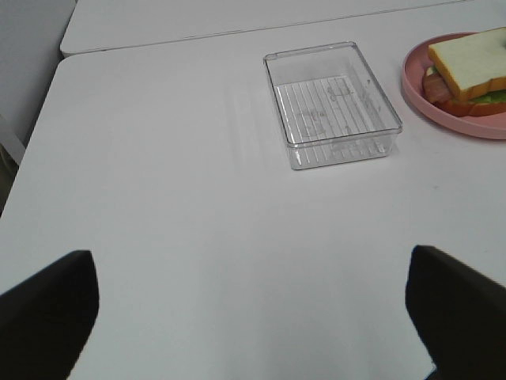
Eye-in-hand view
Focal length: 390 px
The gripper needs to line up with the plate at pixel (487, 127); what side-to-side move does that take in m?
right by 0.282

From the tips of the fingers, how far forward along the approach axis is the plate at pixel (487, 127) in m?
0.347

